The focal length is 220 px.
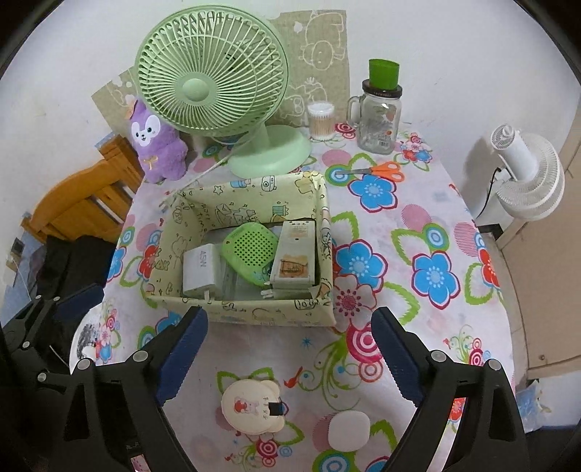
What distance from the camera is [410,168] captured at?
36.3 cm

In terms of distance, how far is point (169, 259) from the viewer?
9.62 inches

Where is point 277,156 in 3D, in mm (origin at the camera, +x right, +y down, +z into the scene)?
(-20, -174, 397)

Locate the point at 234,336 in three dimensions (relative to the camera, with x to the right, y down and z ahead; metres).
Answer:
(-0.071, 0.114, 0.270)

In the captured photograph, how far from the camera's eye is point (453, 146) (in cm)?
50.3

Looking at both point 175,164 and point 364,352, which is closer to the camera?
point 364,352

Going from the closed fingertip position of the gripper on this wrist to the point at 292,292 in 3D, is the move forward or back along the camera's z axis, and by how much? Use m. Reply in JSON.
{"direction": "forward", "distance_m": 0.094}

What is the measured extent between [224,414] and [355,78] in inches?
25.09

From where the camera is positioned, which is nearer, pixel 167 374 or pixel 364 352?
pixel 167 374

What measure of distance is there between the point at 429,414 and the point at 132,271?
1.505 feet

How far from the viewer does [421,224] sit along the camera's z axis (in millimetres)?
303

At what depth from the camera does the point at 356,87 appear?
1.274 ft

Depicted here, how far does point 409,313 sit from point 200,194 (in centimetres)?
31.3

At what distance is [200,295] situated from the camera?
9.69 inches

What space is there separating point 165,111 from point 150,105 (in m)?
0.037

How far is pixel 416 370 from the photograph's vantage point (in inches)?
2.48

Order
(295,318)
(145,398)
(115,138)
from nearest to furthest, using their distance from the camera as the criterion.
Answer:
(145,398)
(295,318)
(115,138)

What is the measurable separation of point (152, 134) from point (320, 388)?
535mm

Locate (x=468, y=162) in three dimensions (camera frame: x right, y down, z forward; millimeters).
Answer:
(624, -299, 547)

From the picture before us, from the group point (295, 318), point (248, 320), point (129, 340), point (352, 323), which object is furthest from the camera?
point (129, 340)

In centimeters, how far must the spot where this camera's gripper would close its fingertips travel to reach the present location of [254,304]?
6.4

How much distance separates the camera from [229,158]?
0.435 meters

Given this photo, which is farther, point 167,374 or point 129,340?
point 129,340

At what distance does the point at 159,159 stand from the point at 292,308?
433 mm

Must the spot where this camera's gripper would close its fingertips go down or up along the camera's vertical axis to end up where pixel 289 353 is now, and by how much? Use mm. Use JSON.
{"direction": "down", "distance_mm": 91}

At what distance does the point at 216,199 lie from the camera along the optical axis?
0.277 m

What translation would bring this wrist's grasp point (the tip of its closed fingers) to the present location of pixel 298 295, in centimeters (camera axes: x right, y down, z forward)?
(0.9, 1.2, 9.8)
